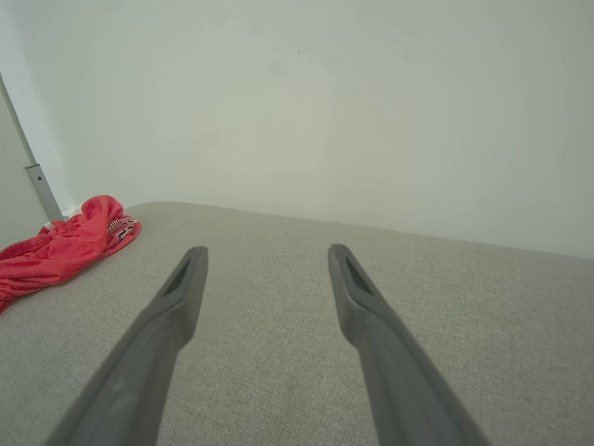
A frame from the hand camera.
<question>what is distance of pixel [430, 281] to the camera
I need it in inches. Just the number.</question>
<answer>11.6</answer>
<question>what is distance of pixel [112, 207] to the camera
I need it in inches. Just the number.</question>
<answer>16.5</answer>
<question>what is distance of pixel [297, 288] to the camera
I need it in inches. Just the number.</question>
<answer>11.3</answer>
